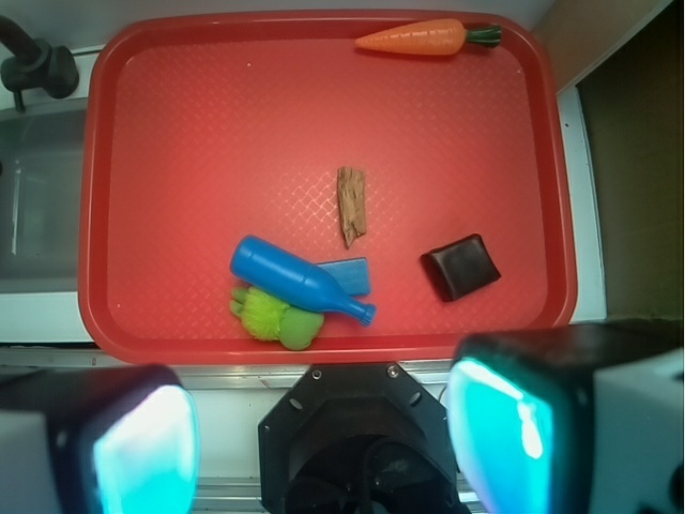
**If you measured straight from the spot at pixel (516, 216) to the spot at pixel (386, 129) with a ruler, what would you get? Roughly is fine. Use a full sentence.**
The 3D distance between the spot at pixel (516, 216) and the spot at pixel (386, 129) comes to 139 mm.

**What's the range from the camera to the spot at pixel (563, 112)? Roughly is fine. Tell me briefly.**
The spot at pixel (563, 112) sits 320 mm from the camera.

**What distance is the spot at pixel (82, 175) from the camera at? Roughly is fine. Use a full sentence.**
The depth at the spot at pixel (82, 175) is 291 mm.

